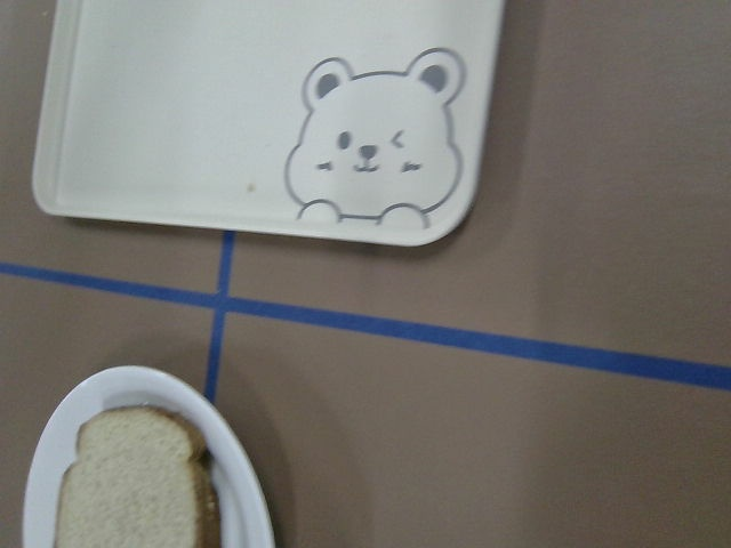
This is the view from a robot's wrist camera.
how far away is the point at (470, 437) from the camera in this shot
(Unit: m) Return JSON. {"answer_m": 0.28}
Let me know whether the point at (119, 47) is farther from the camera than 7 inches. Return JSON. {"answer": true}
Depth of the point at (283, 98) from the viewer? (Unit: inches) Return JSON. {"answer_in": 14}
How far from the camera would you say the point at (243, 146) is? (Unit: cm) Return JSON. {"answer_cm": 36}
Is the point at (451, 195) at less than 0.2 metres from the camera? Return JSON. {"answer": false}
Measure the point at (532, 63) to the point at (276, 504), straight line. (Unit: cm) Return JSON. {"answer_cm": 30}
